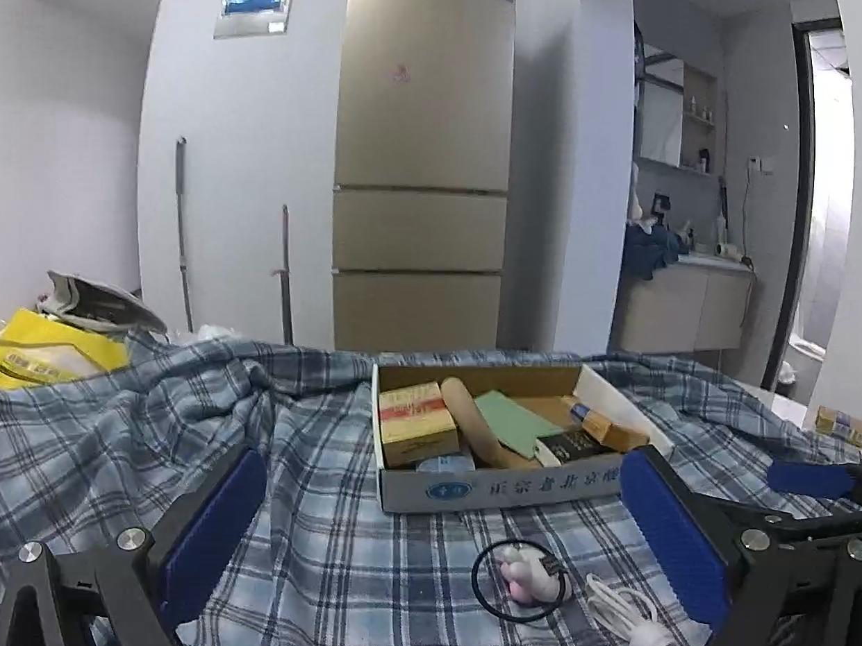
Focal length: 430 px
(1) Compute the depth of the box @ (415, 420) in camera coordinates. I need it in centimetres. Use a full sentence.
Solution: The camera is separated from the box @ (415, 420) by 32.0 centimetres.
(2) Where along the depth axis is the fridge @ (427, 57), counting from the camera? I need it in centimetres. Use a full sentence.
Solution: In camera coordinates, the fridge @ (427, 57) has a depth of 107.9 centimetres.
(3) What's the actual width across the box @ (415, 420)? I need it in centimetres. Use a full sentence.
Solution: For the box @ (415, 420), the width is 5.5 centimetres.
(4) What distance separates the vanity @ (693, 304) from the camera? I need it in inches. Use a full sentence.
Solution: Seen from the camera, the vanity @ (693, 304) lies at a depth of 62.3 inches.
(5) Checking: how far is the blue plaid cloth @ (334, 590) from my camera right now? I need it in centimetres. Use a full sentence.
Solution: The range from the camera to the blue plaid cloth @ (334, 590) is 20.9 centimetres.
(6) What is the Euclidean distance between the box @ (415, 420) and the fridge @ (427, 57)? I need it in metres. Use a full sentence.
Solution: The 3D distance between the box @ (415, 420) and the fridge @ (427, 57) comes to 1.144 metres.
